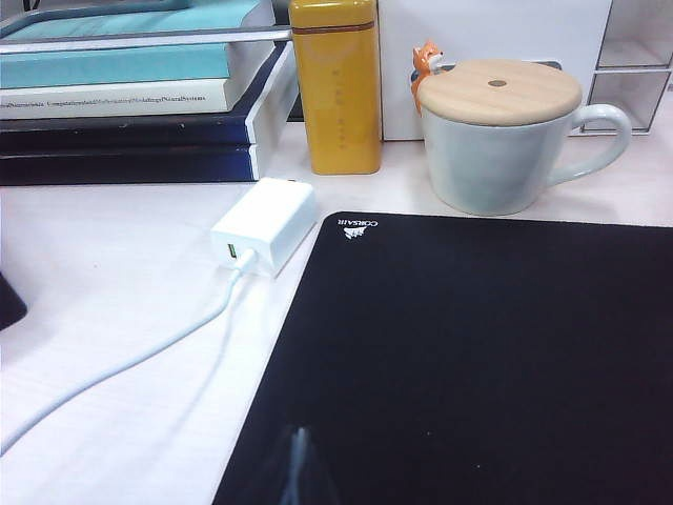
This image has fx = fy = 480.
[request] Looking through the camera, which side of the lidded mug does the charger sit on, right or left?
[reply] left
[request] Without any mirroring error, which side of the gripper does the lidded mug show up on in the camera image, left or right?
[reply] right
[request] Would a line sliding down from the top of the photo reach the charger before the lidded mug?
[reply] no
